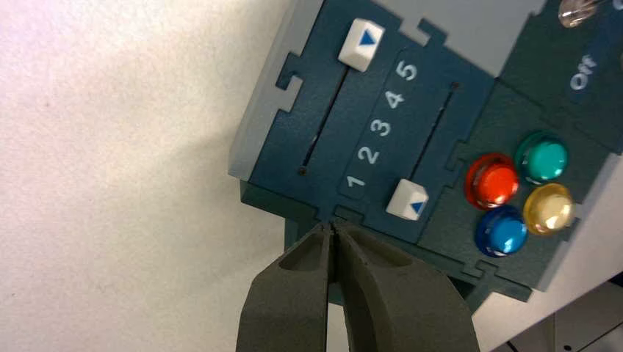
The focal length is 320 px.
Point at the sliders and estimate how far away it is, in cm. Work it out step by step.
Pixel: (406, 200)
Opposite edges: (400, 218), (416, 183)
Span in the image = √((416 - 400)² + (218 - 183)²) = 38 px
Actual span ≈ 2.0 cm
Distance = focal length × actual span / span in the image = 320 × 2.0 / 38 = 16.8 cm
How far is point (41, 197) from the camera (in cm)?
21.0
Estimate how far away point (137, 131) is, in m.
0.215
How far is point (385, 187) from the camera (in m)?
0.171
